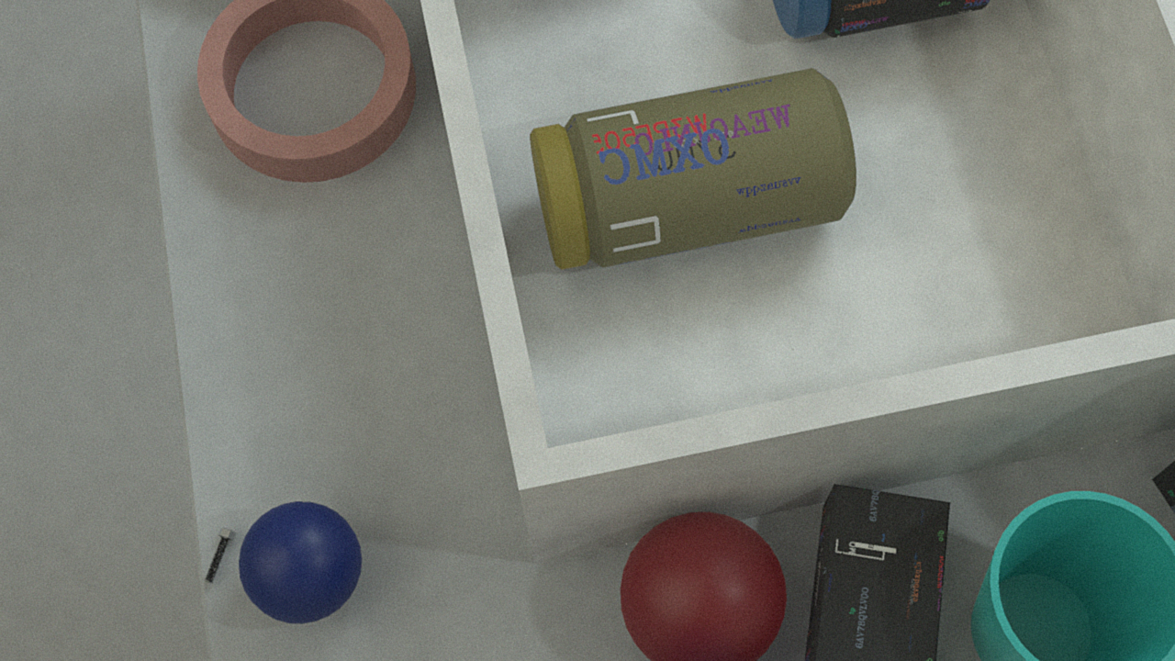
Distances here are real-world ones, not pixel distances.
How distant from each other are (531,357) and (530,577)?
0.099 meters

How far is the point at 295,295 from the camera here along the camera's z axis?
28.03 inches

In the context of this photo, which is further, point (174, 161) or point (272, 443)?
point (174, 161)

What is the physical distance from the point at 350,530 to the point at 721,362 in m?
0.179

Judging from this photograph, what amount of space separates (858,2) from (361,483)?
0.308m

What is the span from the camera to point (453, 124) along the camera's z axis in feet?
1.990

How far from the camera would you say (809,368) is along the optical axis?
692 millimetres

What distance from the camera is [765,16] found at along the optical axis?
2.484ft

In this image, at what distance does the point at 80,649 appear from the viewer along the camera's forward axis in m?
1.278

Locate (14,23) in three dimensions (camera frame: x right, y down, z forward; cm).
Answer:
(-54.8, -29.4, 149.2)

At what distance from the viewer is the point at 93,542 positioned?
1310 mm

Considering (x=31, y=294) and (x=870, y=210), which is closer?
(x=870, y=210)

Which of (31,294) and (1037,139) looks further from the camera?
(31,294)

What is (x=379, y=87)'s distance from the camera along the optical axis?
0.722 metres

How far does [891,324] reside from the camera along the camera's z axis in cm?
69.9

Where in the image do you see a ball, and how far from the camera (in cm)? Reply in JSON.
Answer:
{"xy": [702, 590], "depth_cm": 59.4}

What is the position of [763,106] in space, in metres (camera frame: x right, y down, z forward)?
(0.075, -0.095, 0.663)

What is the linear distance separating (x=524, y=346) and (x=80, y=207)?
0.962 meters
